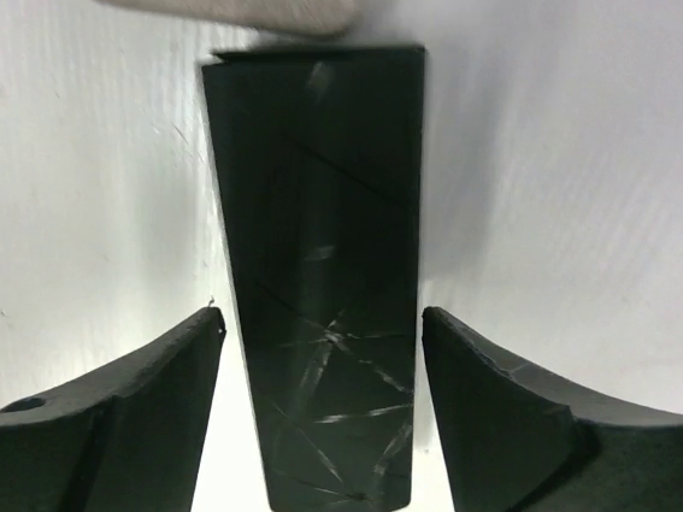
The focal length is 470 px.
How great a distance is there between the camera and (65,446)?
0.061m

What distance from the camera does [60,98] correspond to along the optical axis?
0.146m

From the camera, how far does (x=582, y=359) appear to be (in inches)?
6.83

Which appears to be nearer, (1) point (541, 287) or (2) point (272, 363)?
(2) point (272, 363)

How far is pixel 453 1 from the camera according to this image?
5.01 inches

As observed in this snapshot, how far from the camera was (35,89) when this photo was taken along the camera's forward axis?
0.477 ft

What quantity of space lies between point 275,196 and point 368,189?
23mm

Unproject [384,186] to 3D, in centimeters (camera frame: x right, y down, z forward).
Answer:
(1.1, -1.7, 11.6)

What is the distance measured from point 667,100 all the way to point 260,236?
120 mm

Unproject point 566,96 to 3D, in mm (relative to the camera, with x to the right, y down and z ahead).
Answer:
(64, -45, 135)

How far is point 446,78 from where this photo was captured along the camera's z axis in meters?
0.136

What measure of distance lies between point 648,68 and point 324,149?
9.4cm

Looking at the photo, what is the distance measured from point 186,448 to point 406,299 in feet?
0.225

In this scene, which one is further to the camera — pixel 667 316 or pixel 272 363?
pixel 667 316

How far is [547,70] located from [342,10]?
2.59 inches

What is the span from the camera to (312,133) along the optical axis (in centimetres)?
10.9

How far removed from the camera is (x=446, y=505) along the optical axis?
213 mm

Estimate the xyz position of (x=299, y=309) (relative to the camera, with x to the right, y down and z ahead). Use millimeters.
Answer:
(-12, 15, 128)

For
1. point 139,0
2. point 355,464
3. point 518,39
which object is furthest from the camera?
point 355,464

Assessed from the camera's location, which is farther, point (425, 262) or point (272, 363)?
point (425, 262)

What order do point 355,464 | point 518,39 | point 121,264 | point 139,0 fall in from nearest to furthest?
point 139,0
point 518,39
point 355,464
point 121,264

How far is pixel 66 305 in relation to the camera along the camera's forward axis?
0.593 feet

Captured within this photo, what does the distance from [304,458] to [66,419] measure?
0.335 feet
